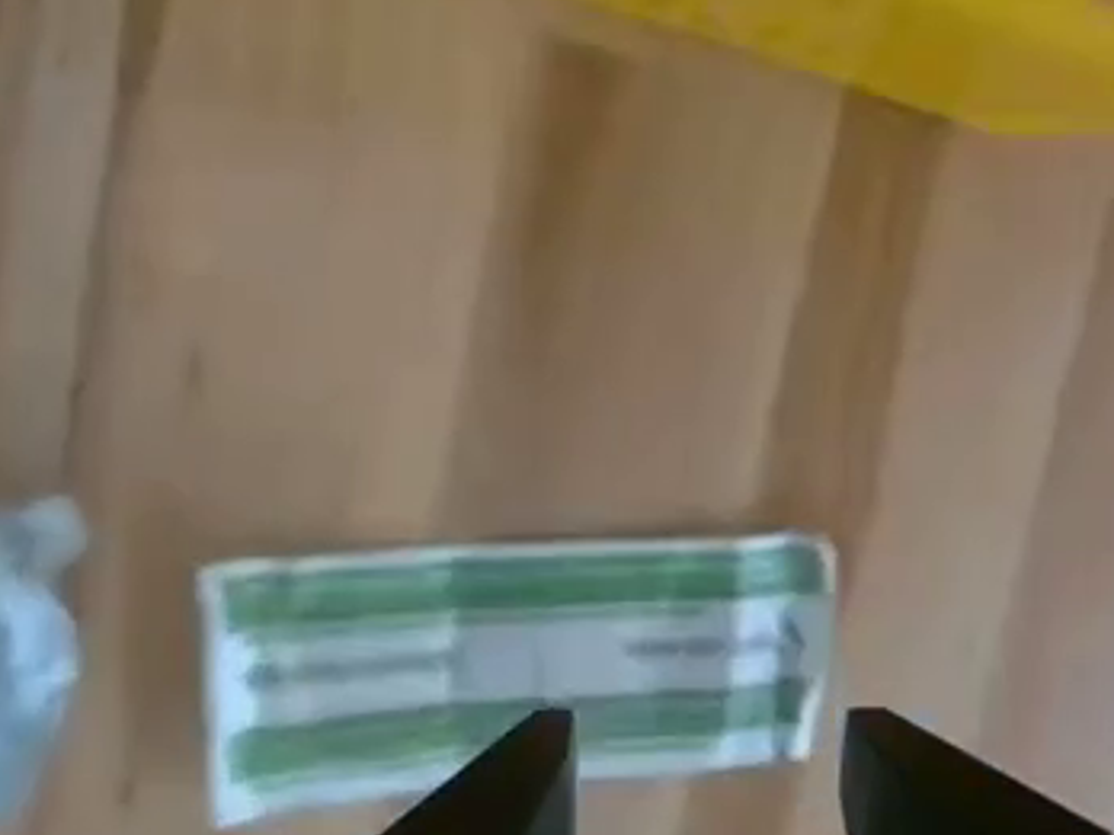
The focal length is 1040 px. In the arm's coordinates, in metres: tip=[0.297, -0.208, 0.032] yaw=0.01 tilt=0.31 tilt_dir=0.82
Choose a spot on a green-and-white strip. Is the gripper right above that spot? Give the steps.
Green-and-white strip: pixel (513, 673)
Spot straight below the gripper: (636, 662)
Error right in the picture ≈ -0.018 m
Error up in the picture ≈ -0.001 m
Picture right, in the arm's axes = (cos(yaw), sin(yaw)) = (cos(0.01), sin(0.01)) = (1.000, 0.010)
Picture up, in the arm's axes = (-sin(yaw), cos(yaw)) = (-0.010, 1.000)
Move = error right × picture right + error up × picture up = -0.018 × (1.000, 0.010) + (-0.001) × (-0.010, 1.000) = (-0.018, -0.001) m
Target = tip + move = (0.297, -0.208) + (-0.018, -0.001) = (0.279, -0.209) m
Distance to move = √((-0.018)² + (-0.001)²) = 0.018 m
Lined up (within 0.02 m)? 0.018 < 0.02, so yes
